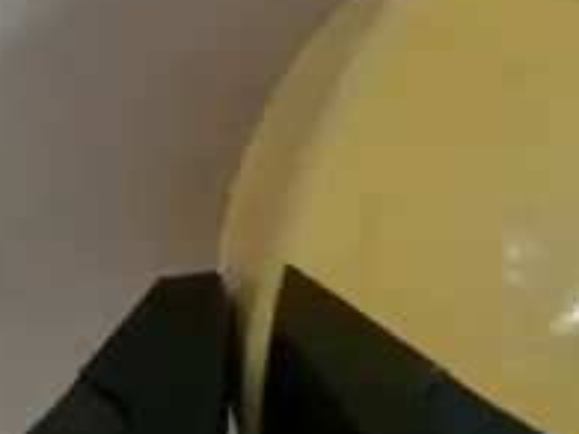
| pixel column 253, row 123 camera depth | 6 inches |
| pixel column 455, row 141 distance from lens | 6 inches |
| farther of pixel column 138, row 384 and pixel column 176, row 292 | pixel column 176, row 292 |
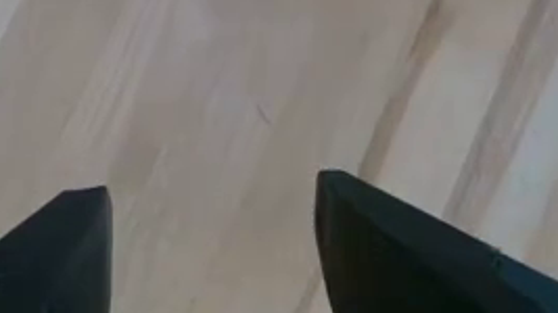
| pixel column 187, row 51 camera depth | 13 inches |
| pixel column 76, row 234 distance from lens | 3 inches |
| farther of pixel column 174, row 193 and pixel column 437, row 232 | pixel column 174, row 193 |
